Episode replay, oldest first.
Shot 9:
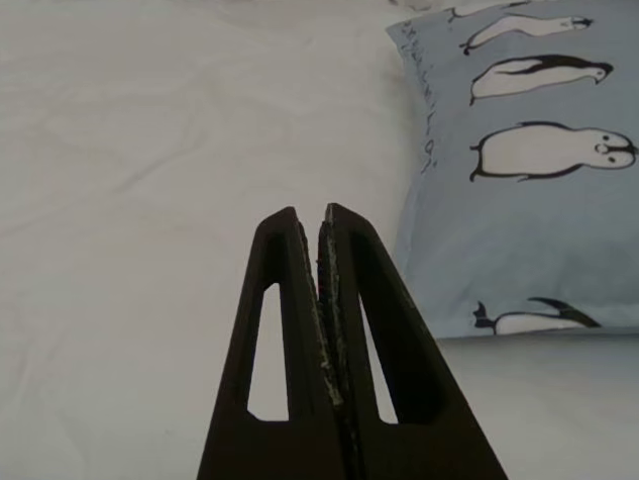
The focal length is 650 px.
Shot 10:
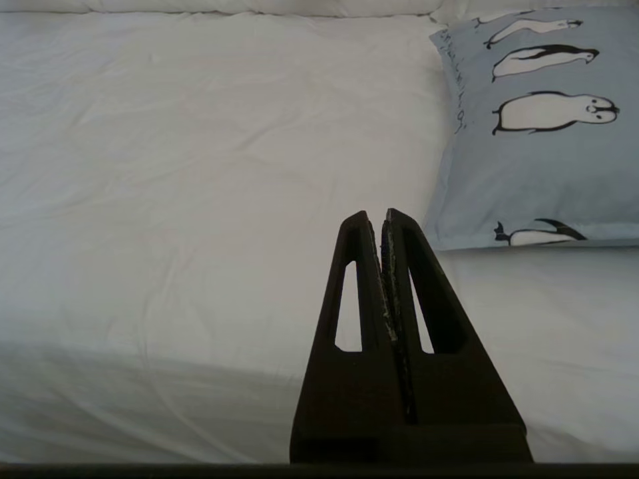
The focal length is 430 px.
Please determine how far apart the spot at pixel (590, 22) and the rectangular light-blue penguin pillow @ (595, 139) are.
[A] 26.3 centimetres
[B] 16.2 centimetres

A

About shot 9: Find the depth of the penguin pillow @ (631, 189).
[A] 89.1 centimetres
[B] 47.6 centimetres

B

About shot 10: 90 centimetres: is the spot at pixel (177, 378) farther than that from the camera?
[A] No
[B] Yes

A

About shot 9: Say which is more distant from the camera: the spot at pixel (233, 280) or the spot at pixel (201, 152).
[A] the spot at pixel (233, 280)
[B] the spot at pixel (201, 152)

B

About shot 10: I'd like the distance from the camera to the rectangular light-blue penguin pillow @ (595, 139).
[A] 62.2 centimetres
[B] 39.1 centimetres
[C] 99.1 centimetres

B

